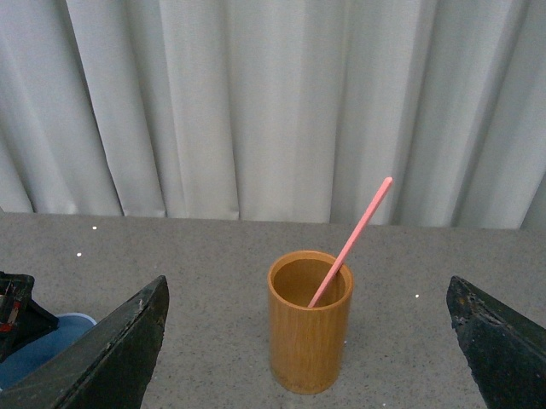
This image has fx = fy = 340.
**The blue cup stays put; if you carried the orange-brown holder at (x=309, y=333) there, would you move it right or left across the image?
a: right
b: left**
b

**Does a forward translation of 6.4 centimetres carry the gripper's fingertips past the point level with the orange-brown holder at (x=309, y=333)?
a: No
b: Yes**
a

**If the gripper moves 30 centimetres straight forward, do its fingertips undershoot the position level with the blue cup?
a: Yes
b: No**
b

